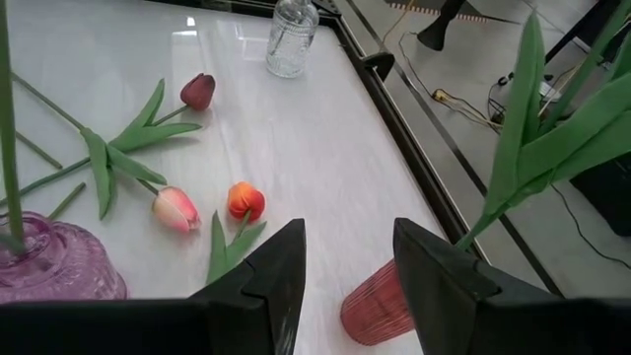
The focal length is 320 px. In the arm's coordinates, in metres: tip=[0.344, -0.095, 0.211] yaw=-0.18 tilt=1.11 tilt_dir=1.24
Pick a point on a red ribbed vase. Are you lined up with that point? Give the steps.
Red ribbed vase: at (380, 306)
Spot straight below the gripper: below the picture
Error right in the picture: about 0.081 m
Error up in the picture: about 0.032 m
Picture right, in the arm's axes = (cos(yaw), sin(yaw)) = (cos(-0.18), sin(-0.18)) = (0.984, -0.179)
Picture up, in the arm's axes = (-sin(yaw), cos(yaw)) = (0.179, 0.984)
Move = error right * picture right + error up * picture up = 0.081 * (0.984, -0.179) + 0.032 * (0.179, 0.984) = (0.085, 0.017) m
Goal = tip + move = (0.344, -0.095) + (0.085, 0.017) = (0.429, -0.078) m
Distance to move = sqrt(0.085^2 + 0.017^2) = 0.087 m
Lined up (within 0.02 m)? 0.087 >= 0.02, so no
